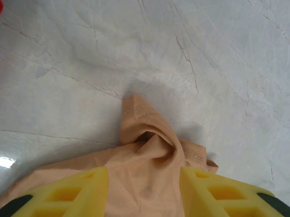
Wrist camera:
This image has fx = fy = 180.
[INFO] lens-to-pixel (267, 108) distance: 0.180 m.
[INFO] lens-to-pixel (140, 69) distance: 0.138 m.
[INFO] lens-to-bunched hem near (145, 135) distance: 0.143 m.
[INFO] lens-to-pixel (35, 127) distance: 0.131 m.
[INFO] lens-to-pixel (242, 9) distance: 0.145 m.
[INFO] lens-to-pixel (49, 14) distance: 0.115 m.
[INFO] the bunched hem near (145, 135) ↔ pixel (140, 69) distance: 0.053 m.
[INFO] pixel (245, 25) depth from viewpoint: 0.149 m.
